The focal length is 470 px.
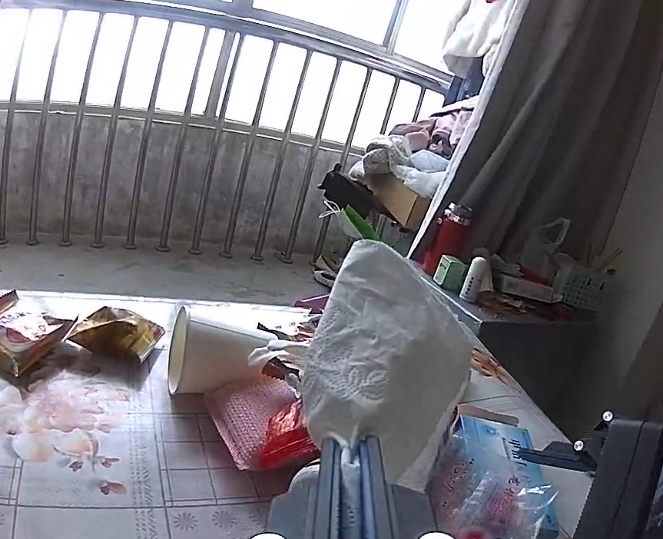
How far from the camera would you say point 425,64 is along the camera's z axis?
88.01 inches

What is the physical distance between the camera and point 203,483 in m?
0.284

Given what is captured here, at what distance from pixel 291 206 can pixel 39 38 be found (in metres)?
1.407

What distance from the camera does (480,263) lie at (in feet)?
3.499

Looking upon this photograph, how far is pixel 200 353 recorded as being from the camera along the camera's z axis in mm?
347

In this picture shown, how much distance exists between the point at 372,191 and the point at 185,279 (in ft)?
2.584

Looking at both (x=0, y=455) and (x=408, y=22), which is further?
(x=408, y=22)

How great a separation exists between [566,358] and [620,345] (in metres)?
0.226

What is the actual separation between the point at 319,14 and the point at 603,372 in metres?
1.962

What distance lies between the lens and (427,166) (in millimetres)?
1513

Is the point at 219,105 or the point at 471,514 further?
the point at 219,105

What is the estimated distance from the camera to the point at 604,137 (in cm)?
130.2

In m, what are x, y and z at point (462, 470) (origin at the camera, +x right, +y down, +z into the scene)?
(0.098, 0.148, 0.323)

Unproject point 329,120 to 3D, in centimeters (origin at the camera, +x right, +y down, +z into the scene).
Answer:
(-1.3, -71.0, 217.5)

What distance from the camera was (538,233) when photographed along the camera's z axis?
131.6 centimetres

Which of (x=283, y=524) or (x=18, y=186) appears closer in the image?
(x=283, y=524)

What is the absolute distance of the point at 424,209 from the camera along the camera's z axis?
4.858 feet
